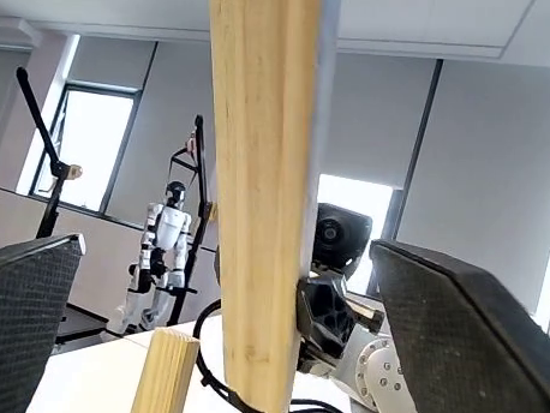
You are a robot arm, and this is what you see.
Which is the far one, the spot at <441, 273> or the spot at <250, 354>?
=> spot at <250, 354>
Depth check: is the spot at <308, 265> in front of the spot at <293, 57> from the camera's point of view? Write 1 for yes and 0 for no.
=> 0
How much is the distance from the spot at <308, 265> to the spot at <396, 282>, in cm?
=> 11
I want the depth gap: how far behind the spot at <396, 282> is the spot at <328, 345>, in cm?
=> 12
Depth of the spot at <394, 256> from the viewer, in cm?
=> 9
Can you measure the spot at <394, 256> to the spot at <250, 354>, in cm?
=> 14
